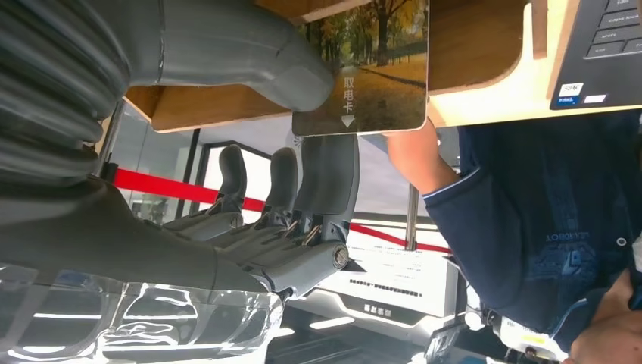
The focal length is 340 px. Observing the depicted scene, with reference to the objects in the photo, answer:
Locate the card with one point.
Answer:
(371, 68)

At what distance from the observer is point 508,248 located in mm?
499
